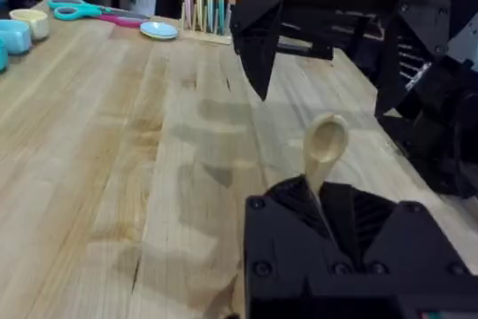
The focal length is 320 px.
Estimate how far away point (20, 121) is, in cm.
39.7
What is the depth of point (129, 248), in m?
0.288
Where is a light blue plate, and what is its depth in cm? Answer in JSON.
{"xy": [158, 29], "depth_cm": 70.5}
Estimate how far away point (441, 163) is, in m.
0.479
